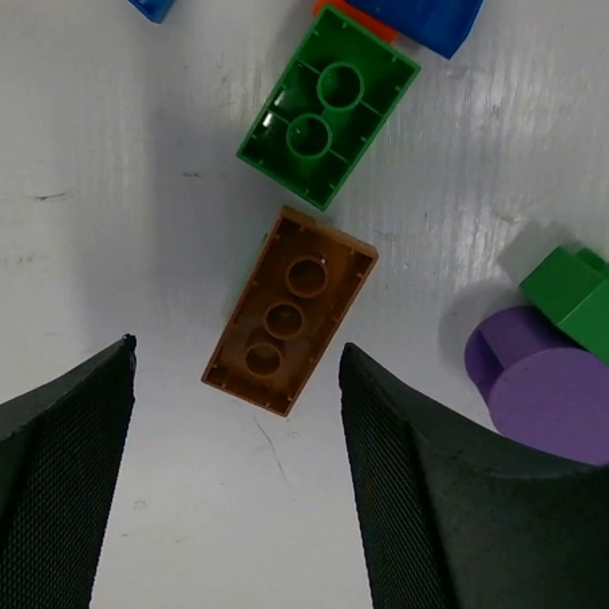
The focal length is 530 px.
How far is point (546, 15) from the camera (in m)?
0.153
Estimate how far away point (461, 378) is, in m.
0.200
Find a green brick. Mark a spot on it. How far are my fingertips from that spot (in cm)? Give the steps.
Where the fingertips would meet: at (235, 353), depth ≈ 14.9 cm
Green brick: at (343, 83), depth ≈ 14.7 cm
Forward = object depth - fingertip depth = 14.7 - 14.9 = -0.2 cm
Right of the fingertips ≈ 3.0 cm
Down from the fingertips ≈ -7.6 cm
Total distance = sqrt(forward^2 + right^2 + down^2) = sqrt((-0.2)^2 + 3.0^2 + (-7.6)^2) = 8.2 cm
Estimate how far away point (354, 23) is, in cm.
13.7
